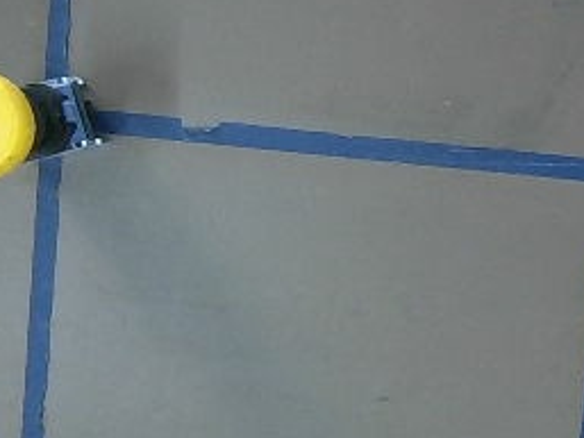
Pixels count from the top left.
[INFO] the spot at pixel (x=71, y=19) camera range (centimeters): 46.3
[INFO] range to the spot at pixel (x=285, y=314) (centimeters): 46.2
[INFO] distance the spot at pixel (x=482, y=116) to the spot at pixel (x=285, y=314) (centimeters): 12.0
[INFO] the spot at pixel (x=137, y=55) range from camera (centimeters): 46.0
[INFO] Distance (the spot at pixel (x=407, y=171), the spot at pixel (x=71, y=19)) (centimeters): 15.5
[INFO] range the spot at pixel (x=137, y=55) to the spot at pixel (x=289, y=216) (centimeters): 9.3
